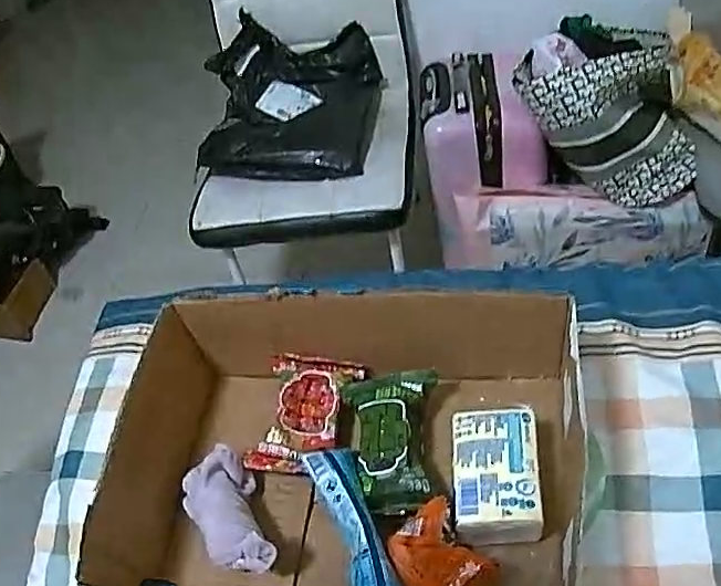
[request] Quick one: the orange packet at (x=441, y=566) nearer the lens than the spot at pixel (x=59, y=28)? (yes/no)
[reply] yes
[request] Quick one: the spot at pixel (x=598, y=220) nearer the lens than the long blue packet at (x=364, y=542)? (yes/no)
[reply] no
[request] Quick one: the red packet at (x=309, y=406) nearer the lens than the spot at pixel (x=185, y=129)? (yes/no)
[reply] yes
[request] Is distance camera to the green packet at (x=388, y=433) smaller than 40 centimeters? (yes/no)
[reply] no
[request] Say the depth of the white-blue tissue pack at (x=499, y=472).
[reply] Approximately 0.459 meters.
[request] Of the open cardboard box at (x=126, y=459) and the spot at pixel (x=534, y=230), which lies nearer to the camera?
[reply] Pretty sure it's the open cardboard box at (x=126, y=459).
